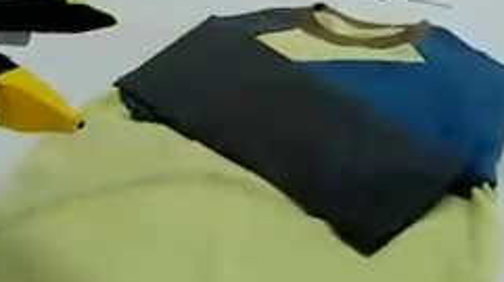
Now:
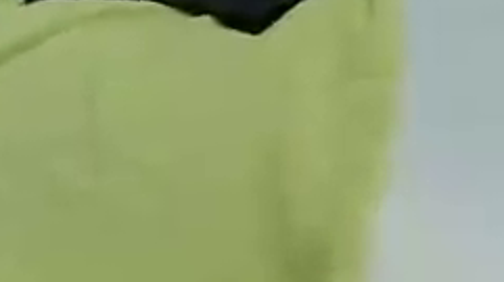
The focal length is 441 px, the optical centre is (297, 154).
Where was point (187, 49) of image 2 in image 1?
[297, 253]
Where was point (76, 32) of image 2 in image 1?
[187, 190]
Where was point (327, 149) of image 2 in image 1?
out of view
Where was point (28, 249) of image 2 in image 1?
out of view
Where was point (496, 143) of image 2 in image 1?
out of view
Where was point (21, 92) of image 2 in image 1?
[129, 247]
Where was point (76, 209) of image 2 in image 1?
out of view
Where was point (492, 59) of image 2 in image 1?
out of view
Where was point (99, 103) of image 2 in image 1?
out of view
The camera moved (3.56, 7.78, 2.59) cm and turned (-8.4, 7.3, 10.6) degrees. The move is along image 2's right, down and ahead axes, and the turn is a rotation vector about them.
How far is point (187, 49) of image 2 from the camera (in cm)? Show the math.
Match in image 1: (297, 253)
Lens distortion: too large to triangulate
Estimated depth: about 21.7 cm
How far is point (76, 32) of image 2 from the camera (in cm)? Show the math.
Match in image 1: (187, 190)
Lens distortion: too large to triangulate
Estimated depth: about 24.9 cm
